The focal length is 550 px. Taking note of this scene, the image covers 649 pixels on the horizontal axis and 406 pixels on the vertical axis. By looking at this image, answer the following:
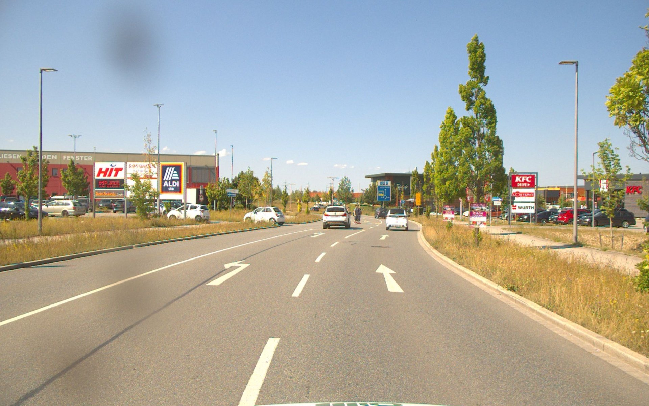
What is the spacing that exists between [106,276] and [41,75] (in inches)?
647

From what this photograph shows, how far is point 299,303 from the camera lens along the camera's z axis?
8.57 meters

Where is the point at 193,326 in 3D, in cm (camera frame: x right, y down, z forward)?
(-170, 152, 684)

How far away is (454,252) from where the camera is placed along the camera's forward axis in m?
17.1

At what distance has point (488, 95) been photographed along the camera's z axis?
19.5m

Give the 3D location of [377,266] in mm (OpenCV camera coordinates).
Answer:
(1227, 1652, 14206)

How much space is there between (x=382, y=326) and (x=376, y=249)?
12.4 meters

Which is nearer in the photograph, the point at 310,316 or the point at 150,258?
the point at 310,316

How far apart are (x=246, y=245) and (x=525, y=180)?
33.3 meters

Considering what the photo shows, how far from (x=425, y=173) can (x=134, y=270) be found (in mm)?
52266

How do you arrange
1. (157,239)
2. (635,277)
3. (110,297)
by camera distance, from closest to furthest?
(635,277) < (110,297) < (157,239)

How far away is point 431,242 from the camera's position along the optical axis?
74.4ft

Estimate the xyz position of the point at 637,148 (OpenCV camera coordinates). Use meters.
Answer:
(4.36, -0.69, 7.73)

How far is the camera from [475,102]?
20067 millimetres

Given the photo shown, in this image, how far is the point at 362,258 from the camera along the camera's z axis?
52.8ft

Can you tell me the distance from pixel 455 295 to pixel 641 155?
3.64m

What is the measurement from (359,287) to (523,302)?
3000mm

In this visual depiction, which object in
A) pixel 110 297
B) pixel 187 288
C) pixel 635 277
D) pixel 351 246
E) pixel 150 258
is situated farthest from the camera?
pixel 351 246

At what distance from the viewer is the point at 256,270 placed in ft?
41.5

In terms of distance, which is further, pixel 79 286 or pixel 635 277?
pixel 79 286

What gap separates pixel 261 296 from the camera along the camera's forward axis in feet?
30.5

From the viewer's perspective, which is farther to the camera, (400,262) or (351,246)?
(351,246)

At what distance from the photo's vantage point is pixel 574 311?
775 centimetres
